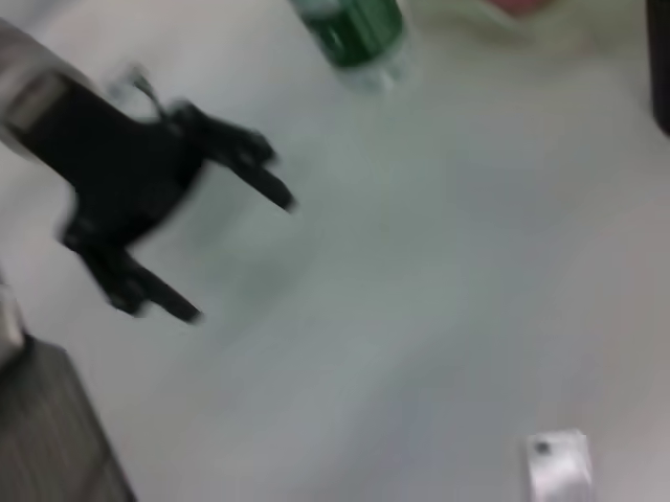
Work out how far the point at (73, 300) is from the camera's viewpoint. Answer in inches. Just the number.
18.6
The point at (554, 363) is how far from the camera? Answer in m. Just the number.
0.305
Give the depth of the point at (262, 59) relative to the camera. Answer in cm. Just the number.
51.4
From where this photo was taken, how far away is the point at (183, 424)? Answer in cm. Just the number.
38.0
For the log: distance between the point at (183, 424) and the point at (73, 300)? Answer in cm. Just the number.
15.3
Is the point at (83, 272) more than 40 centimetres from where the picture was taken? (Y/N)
Y.
